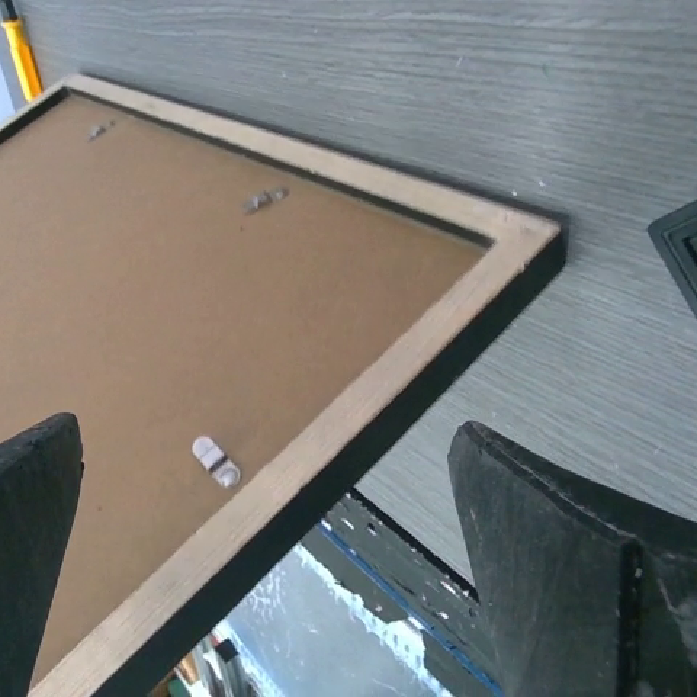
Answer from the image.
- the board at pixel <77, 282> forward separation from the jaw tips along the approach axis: 5.7 inches
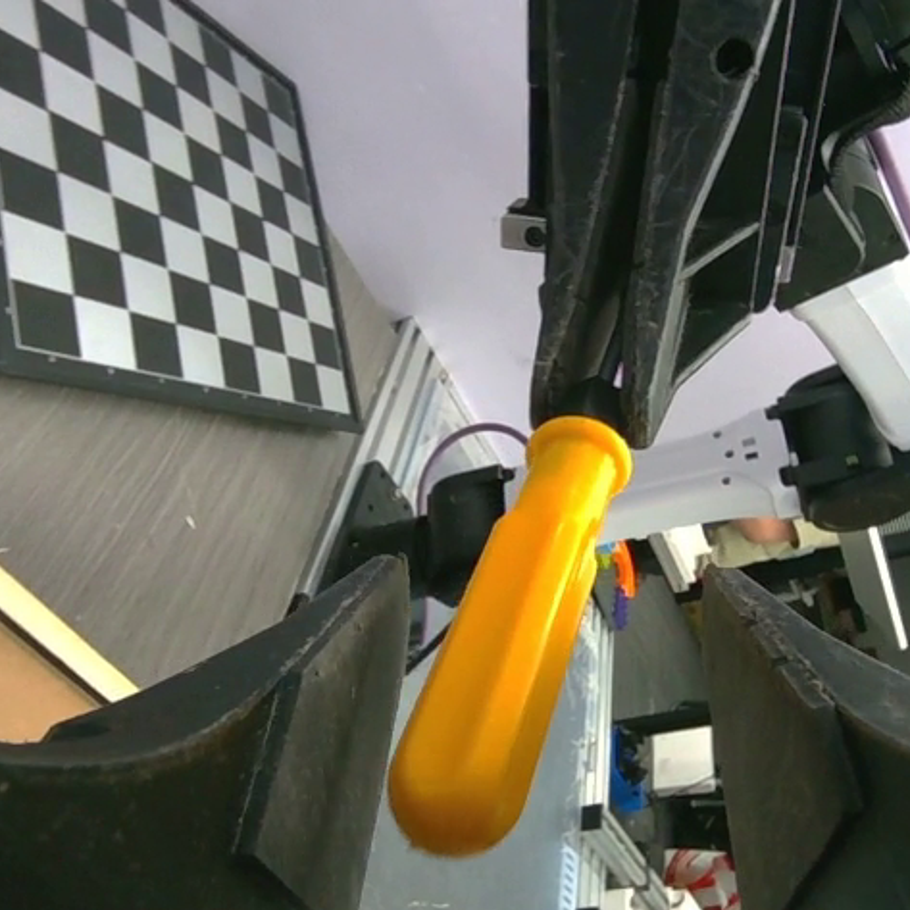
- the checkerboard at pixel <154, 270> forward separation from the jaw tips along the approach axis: 12.9 inches
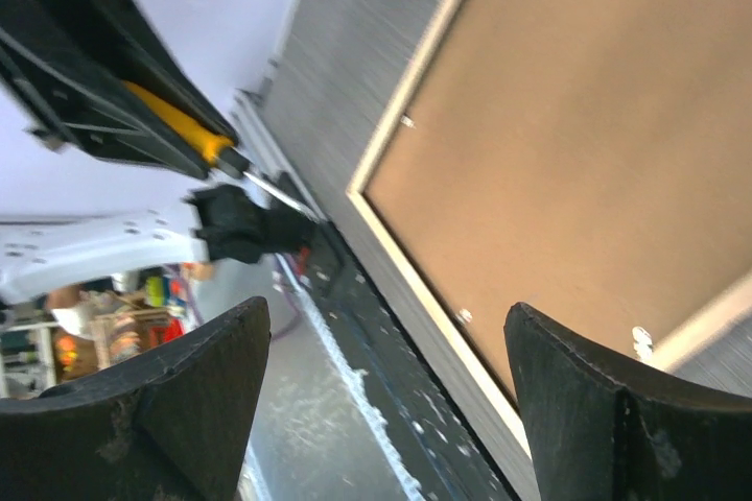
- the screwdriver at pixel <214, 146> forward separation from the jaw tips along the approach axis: 4.5 inches
